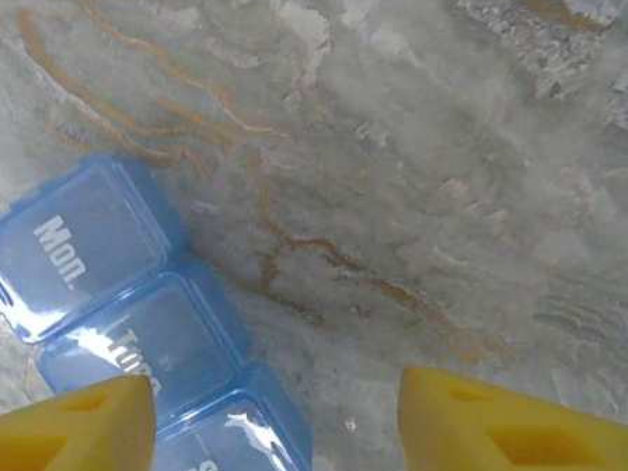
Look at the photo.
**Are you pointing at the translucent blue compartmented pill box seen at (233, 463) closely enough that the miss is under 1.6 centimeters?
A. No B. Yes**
A

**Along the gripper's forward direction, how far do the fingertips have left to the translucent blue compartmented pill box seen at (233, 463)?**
0.9 centimeters

